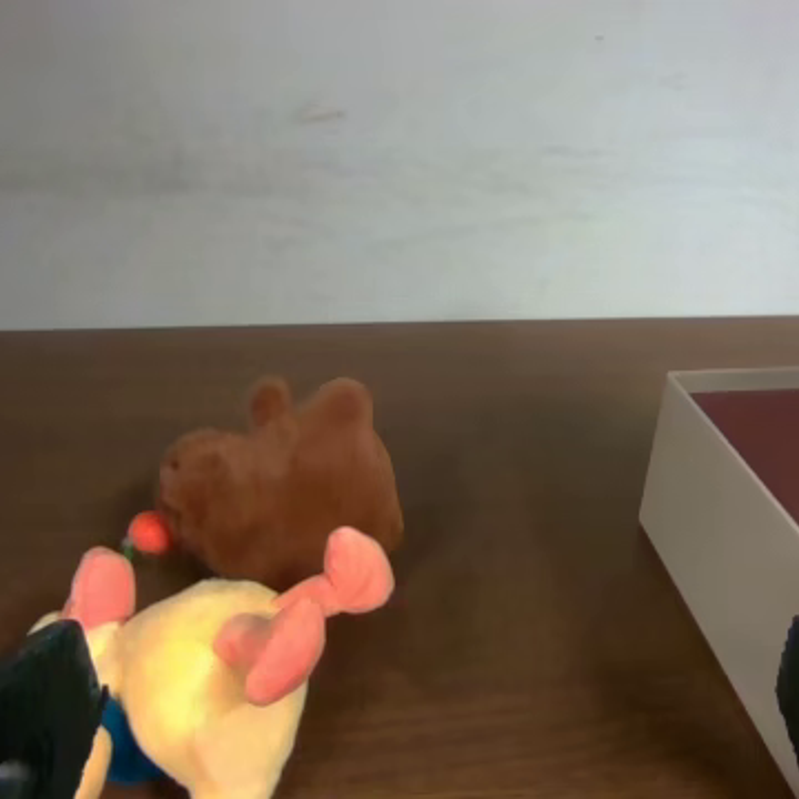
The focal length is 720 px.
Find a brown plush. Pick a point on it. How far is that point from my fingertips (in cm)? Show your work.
Where the fingertips would meet: at (439, 656), depth ~ 9.5 cm
Brown plush: at (269, 487), depth ~ 32.3 cm
Forward = object depth - fingertip depth = 32.3 - 9.5 = 22.8 cm
Right of the fingertips ~ -7.8 cm
Down from the fingertips ~ 0.5 cm
Distance = sqrt(forward**2 + right**2 + down**2) = sqrt(22.8**2 + (-7.8)**2 + 0.5**2) = 24.1 cm
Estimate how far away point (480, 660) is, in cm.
31.3
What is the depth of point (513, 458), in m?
0.448
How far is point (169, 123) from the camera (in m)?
0.532
